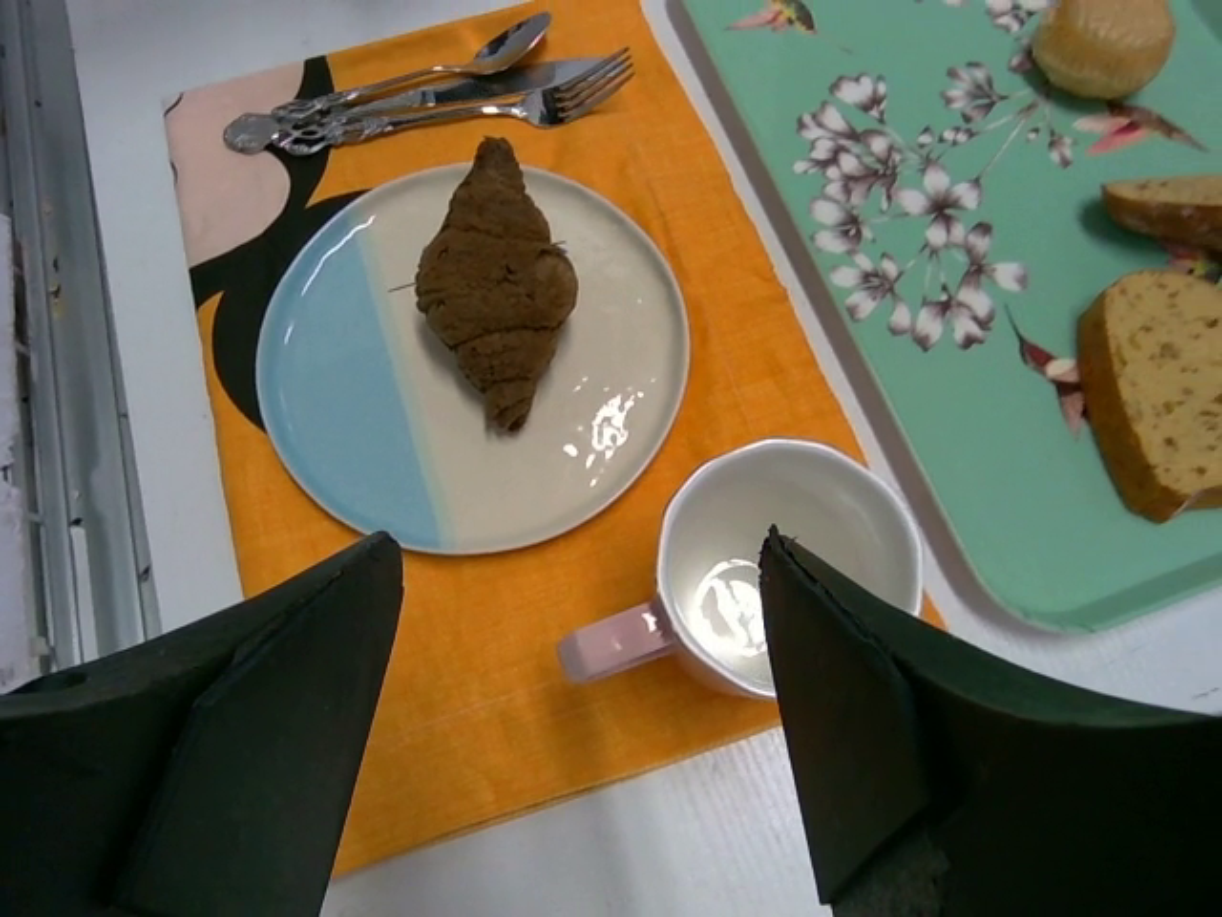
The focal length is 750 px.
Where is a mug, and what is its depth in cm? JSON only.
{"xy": [804, 488], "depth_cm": 25.6}
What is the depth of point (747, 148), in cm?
41.6
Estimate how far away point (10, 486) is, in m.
0.354
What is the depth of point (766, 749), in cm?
31.6
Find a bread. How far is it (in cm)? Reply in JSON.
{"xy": [1152, 329], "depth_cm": 35.1}
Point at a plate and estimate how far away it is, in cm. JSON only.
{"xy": [379, 430], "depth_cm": 35.5}
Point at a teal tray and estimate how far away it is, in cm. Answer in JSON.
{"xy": [923, 172], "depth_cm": 40.7}
